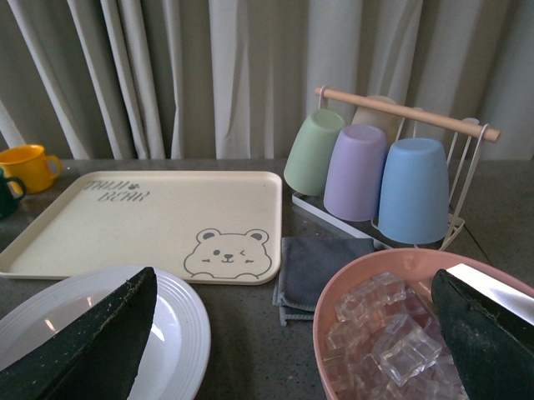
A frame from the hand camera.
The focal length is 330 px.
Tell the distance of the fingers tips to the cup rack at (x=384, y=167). Something like 321 millimeters.
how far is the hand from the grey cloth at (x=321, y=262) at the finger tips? That's about 326 millimeters.
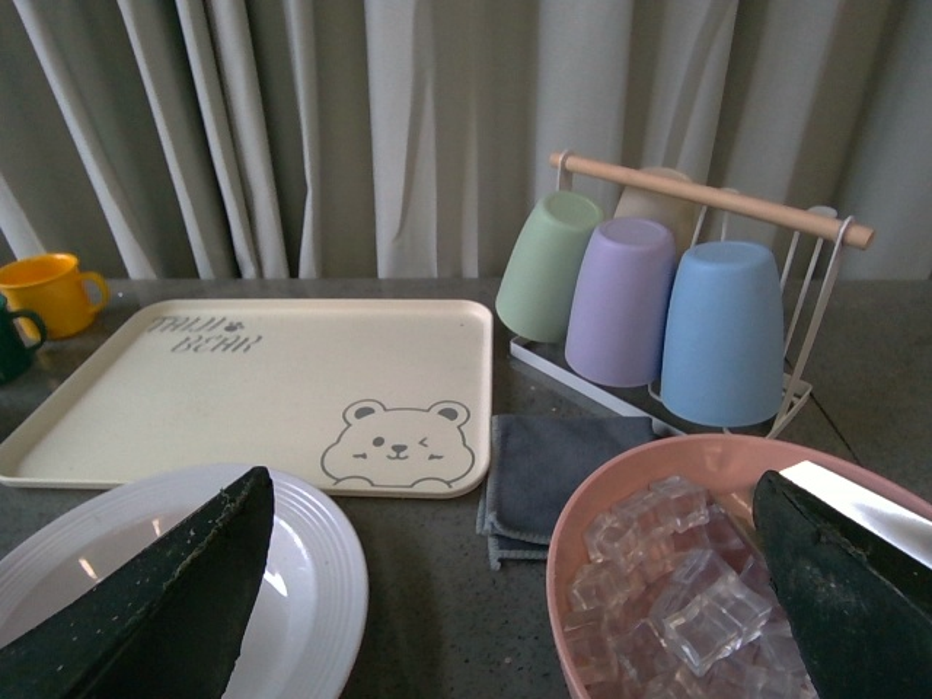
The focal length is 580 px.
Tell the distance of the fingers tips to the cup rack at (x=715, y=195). Something like 389 millimeters.
